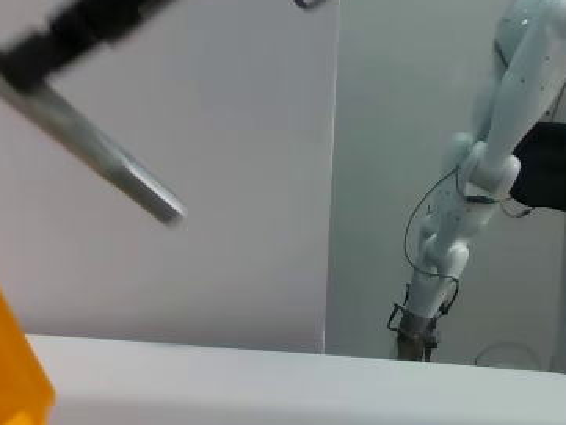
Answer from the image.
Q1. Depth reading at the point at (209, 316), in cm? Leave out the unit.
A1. 80.2

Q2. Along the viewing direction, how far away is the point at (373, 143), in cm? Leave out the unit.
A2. 229.9

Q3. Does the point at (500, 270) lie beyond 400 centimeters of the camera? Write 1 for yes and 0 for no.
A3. 0

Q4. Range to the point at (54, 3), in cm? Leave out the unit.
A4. 77.9

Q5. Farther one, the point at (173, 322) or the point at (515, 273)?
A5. point at (515, 273)

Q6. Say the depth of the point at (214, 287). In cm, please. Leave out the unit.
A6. 79.9

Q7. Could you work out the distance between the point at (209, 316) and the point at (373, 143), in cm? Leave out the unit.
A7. 154.4

